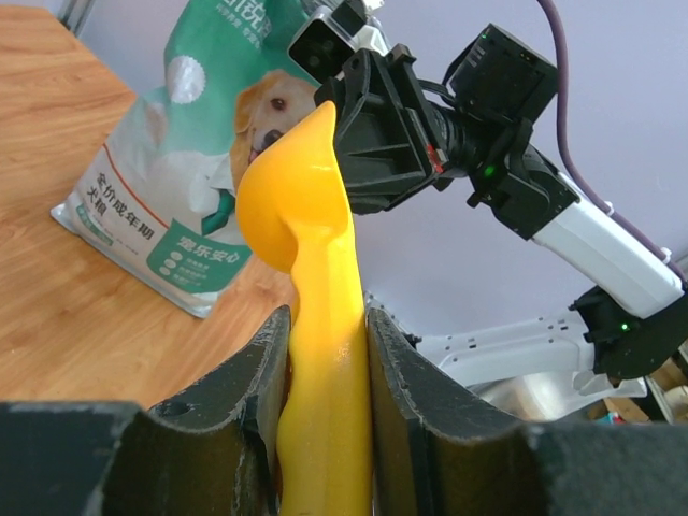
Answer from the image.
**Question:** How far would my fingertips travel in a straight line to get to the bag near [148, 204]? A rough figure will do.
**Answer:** 373 mm

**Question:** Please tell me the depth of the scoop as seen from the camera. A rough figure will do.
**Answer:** 156 mm

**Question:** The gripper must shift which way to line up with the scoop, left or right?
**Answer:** Left

